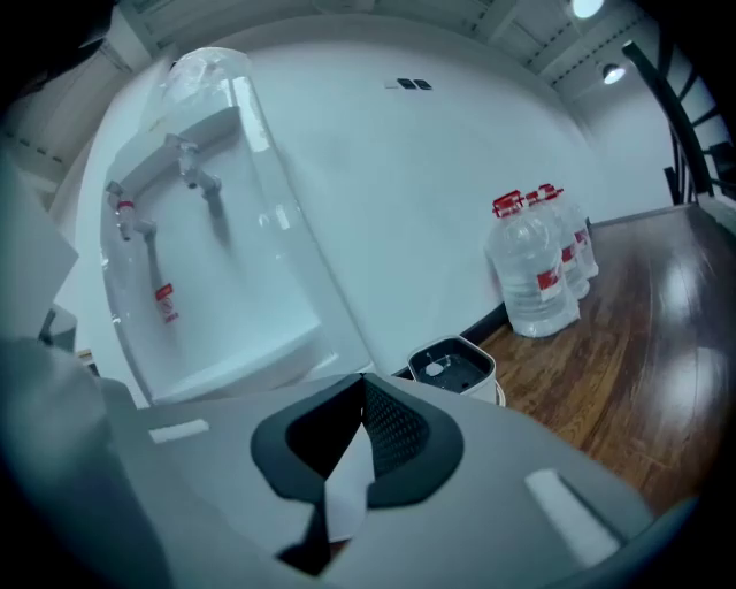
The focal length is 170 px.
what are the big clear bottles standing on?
They're standing on a shiny brown wood-look floor.

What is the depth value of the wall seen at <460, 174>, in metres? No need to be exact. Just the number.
0.63

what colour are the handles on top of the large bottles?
red

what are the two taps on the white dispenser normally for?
dispensing drinking water

